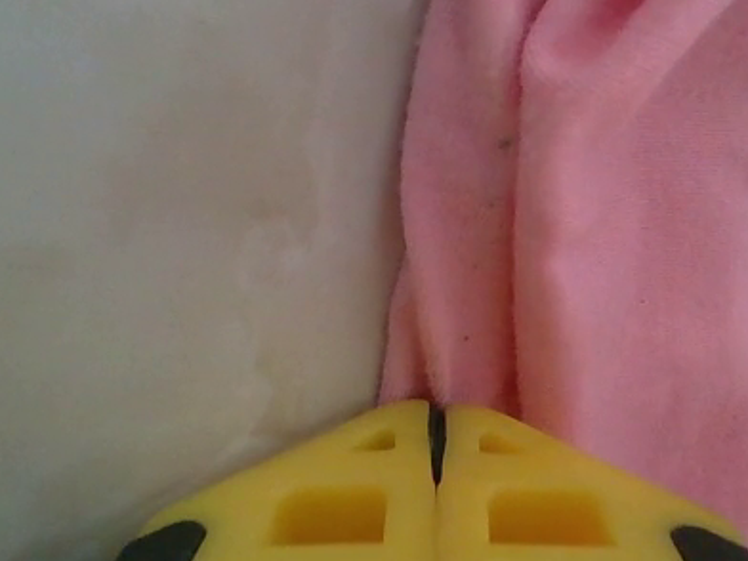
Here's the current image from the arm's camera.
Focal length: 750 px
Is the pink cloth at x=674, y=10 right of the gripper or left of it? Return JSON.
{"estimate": "right"}
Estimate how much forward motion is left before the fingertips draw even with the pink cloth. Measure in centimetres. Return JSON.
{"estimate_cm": 3.0}
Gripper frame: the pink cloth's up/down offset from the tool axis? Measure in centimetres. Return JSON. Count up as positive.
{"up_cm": 4.7}
